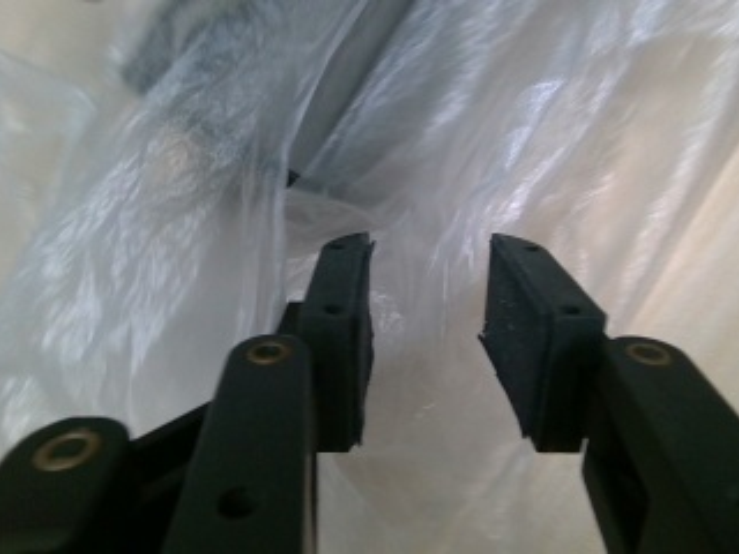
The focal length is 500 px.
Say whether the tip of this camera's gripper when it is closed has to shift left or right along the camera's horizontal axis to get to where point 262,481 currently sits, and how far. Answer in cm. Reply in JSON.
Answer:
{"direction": "left", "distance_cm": 2.7}

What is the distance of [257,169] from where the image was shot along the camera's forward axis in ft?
0.489

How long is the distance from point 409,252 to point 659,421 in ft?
0.300

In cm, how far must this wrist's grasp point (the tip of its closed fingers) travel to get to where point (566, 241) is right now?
5.4

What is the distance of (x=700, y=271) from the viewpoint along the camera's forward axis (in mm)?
139

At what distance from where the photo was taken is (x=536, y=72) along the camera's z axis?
0.486ft

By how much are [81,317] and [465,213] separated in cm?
11.3

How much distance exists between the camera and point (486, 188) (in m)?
0.143

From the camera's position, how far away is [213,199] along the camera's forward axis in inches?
5.88

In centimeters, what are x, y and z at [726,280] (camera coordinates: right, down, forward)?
(10.2, 0.1, 13.8)

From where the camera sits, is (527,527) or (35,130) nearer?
(527,527)

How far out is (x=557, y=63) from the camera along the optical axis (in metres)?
0.148

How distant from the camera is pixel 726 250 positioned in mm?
139

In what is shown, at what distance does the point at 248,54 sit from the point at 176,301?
0.077m

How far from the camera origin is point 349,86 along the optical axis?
0.151 meters

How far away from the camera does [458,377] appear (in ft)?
0.462

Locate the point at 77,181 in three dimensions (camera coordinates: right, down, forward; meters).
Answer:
(-0.087, -0.029, 0.153)

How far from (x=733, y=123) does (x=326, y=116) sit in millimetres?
121

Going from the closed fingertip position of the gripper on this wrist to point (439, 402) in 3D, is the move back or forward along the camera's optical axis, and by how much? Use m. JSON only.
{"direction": "forward", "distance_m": 0.029}

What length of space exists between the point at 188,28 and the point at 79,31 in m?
0.037

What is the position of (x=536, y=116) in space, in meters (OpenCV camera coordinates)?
(0.050, -0.048, 0.147)

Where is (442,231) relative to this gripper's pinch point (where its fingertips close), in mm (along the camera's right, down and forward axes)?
(5, -19, 31)

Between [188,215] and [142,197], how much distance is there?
15 mm
